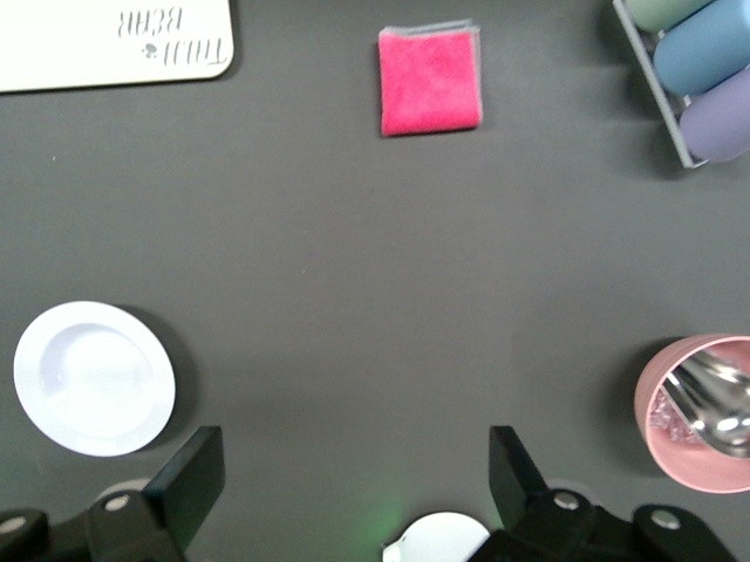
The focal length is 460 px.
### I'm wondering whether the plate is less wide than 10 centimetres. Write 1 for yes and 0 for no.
0

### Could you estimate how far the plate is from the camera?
Its depth is about 62.4 centimetres.

